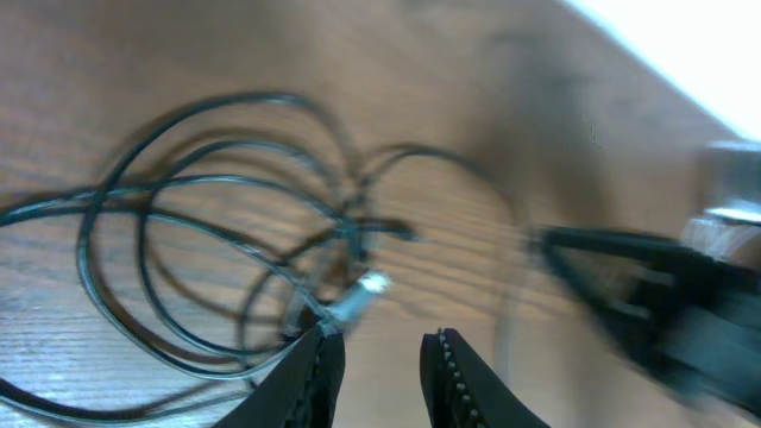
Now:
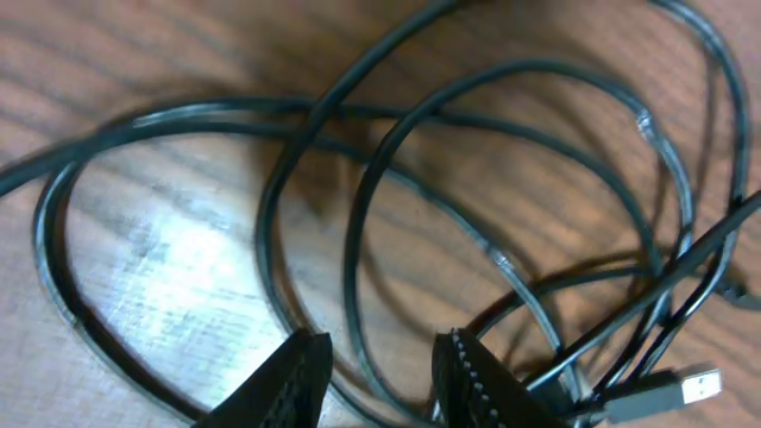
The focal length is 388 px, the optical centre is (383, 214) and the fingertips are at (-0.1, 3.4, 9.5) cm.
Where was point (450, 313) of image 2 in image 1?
[235, 292]
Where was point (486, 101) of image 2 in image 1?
[204, 167]
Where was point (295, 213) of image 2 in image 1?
[107, 255]
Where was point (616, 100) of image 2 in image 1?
[283, 151]
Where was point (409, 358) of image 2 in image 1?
[216, 328]
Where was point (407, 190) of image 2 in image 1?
[176, 226]
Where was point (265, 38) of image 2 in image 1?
[58, 164]
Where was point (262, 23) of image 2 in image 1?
[55, 157]
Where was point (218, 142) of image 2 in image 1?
[40, 226]
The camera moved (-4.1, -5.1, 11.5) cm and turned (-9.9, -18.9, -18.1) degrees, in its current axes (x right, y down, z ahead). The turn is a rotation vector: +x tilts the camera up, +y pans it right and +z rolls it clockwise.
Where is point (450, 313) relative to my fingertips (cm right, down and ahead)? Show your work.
In image 1: (235, 292)
Lens distortion: small
Without the rotation = (235, 292) rotated by (9.9, 18.9, 18.1) degrees = (364, 195)
Disparity in y = 195 - 313 = -118 px
Pixels from centre = 195 - 214 = -19 px
Depth = (focal length * move down - pixels from centre * move ahead) / disparity = (388 * (-5.1) - (-19) * 11.5) / (-118) = (-1978.8 - (-218.5)) / (-118) = -1760.3 / (-118) = 14.9 cm
Right of the camera = (x - centre x) * depth / focal length = (450 - 383) * 14.9 / 388 = 2.6 cm
Down from the camera = (y - centre y) * depth / focal length = (313 - 214) * 14.9 / 388 = 3.8 cm
Offset = (right, down, depth) - fingertips = (2.6, 3.8, 14.9) - (-0.1, 3.4, 9.5) = (2.7, 0.4, 5.4) cm
Would the fingertips close on that exact spot? no
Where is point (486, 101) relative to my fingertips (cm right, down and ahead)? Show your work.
In image 1: (204, 167)
Lens distortion: small
Without the rotation = (204, 167) rotated by (9.9, 18.9, 18.1) degrees = (369, 72)
Disparity in x = 369 - 486 = -117 px
Pixels from centre = 369 - 383 = -14 px
Depth = (focal length * move right - pixels from centre * move ahead) / disparity = (388 * (-4.1) - (-14) * 11.5) / (-117) = (-1590.8 - (-161)) / (-117) = -1429.8 / (-117) = 12.2 cm
Right of the camera = (x - centre x) * depth / focal length = (486 - 383) * 12.2 / 388 = 3.2 cm
Down from the camera = (y - centre y) * depth / focal length = (101 - 214) * 12.2 / 388 = -3.6 cm
Offset = (right, down, depth) - fingertips = (3.2, -3.6, 12.2) - (-0.1, 3.4, 9.5) = (3.3, -7.0, 2.7) cm
Would the fingertips close on that exact spot? no
